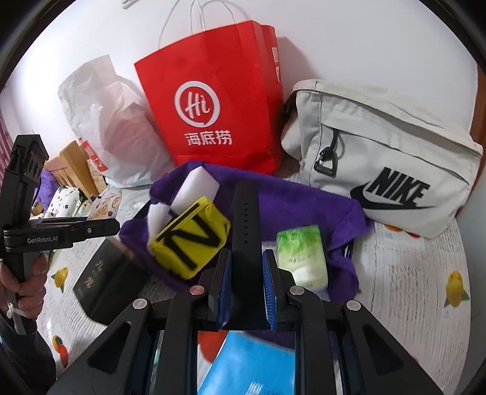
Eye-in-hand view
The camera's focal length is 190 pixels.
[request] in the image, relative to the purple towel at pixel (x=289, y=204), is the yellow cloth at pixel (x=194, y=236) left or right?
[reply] left
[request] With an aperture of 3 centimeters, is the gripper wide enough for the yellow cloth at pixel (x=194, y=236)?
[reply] no
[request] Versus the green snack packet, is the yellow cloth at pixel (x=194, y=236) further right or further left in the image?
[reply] left
